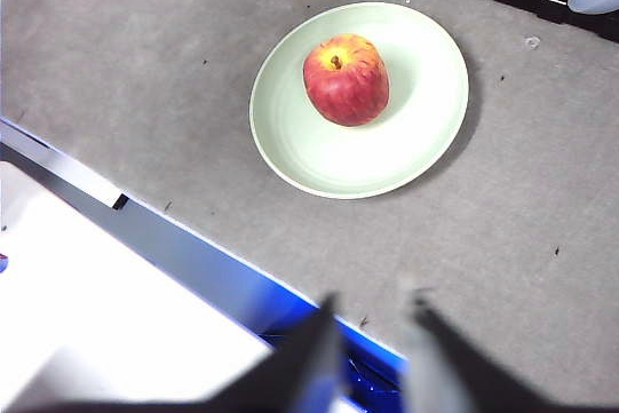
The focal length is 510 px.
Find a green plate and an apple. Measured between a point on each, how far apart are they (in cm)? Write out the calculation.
Green plate: at (332, 160), depth ≈ 46.5 cm
Apple: at (344, 70), depth ≈ 41.4 cm
Offset in the image plane ≈ 7.0 cm
Depth offset = 46.5 - 41.4 = 5.1 cm
Total distance = √(offset in the image plane² + depth offset²) = √(7.0² + 5.1²) = 8.7 cm
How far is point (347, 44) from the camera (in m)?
0.42
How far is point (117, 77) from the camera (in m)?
0.55
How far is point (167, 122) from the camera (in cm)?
51.7
